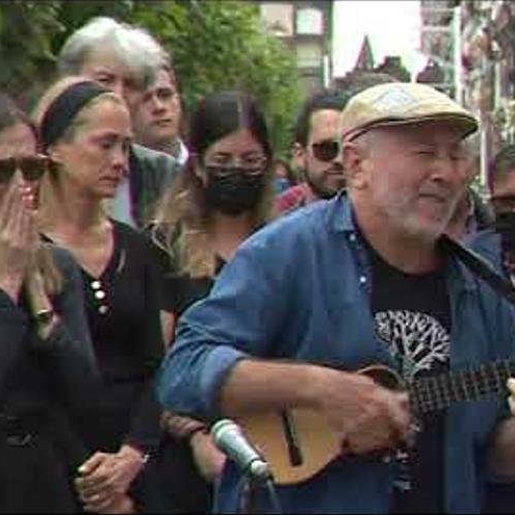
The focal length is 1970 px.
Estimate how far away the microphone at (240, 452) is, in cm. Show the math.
Opposite edges: (218, 420), (262, 479)
Actual size parallel to the image plane ≈ 14.3 cm
Apparent size = √((262 − 218)² + (479 − 420)²) = 74 px
Depth = focal length × actual size ÷ apparent size = 1970 × 14.3 ÷ 74 = 380.7 cm
